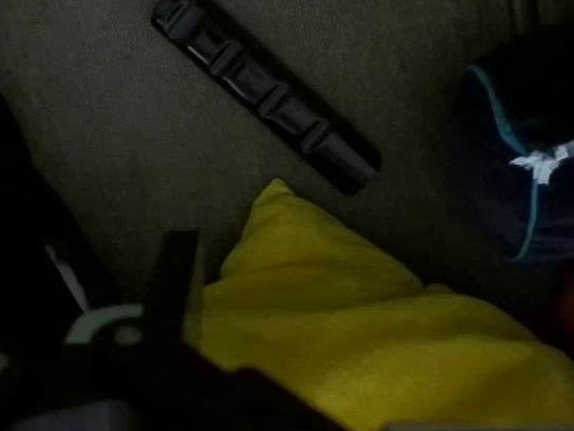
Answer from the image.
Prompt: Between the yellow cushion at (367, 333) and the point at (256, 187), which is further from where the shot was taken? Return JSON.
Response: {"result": "point at (256, 187)"}

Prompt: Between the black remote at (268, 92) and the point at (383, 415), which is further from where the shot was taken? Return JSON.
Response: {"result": "black remote at (268, 92)"}

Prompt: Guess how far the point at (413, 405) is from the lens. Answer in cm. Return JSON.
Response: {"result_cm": 51.9}

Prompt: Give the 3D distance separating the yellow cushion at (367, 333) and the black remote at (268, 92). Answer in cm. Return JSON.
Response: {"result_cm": 20.1}

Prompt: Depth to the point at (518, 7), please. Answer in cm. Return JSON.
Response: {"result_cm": 62.1}

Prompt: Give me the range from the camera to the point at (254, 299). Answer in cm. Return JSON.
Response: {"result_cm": 58.1}

